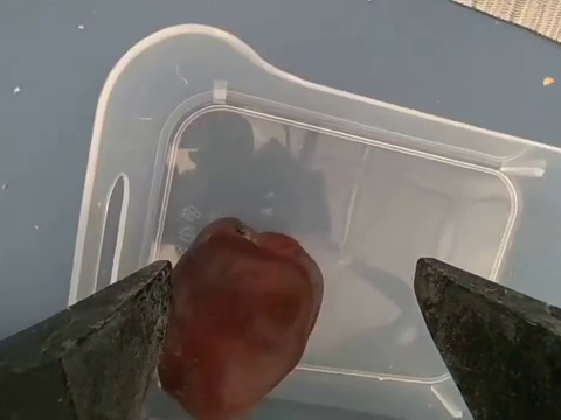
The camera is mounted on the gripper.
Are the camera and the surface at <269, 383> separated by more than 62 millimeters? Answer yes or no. yes
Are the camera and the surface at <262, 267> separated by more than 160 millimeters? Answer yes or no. no
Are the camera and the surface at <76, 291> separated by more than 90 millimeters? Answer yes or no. yes
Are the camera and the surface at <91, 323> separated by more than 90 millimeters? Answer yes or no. no
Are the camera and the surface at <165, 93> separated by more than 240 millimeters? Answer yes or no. no
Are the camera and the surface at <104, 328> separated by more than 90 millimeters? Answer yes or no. no
